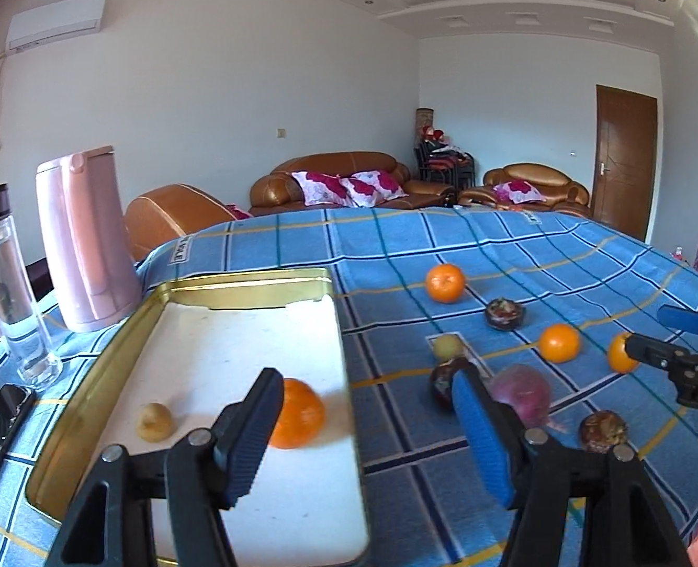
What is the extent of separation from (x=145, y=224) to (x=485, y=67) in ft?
14.48

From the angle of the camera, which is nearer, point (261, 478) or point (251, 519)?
point (251, 519)

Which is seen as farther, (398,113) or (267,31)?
(398,113)

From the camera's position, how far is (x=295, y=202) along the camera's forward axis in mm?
2507

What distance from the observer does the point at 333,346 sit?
0.28 metres

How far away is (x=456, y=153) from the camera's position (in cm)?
371.3

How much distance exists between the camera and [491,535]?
11.7cm

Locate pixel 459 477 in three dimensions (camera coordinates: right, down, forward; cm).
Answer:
(6.5, 11.6, 15.8)

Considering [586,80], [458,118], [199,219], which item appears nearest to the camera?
[199,219]

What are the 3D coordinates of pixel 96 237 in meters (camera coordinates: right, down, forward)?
(-0.275, -0.052, 0.264)

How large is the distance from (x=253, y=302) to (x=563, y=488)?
1.090 ft

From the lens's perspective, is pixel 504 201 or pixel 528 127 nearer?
pixel 504 201

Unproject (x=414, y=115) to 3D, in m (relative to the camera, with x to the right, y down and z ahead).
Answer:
(0.918, -2.463, 4.144)

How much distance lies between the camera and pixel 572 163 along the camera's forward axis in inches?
124.14

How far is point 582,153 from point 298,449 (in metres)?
4.48

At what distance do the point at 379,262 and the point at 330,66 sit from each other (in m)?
3.38

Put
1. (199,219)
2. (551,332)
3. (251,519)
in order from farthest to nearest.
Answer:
(199,219) → (551,332) → (251,519)

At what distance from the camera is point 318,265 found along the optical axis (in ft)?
1.45

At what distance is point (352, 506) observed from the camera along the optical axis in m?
0.14

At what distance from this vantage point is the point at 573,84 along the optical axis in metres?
2.73

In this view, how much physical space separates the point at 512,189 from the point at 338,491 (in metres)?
3.62

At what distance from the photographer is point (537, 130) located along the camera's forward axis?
10.771ft

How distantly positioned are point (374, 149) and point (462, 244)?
3.63 m
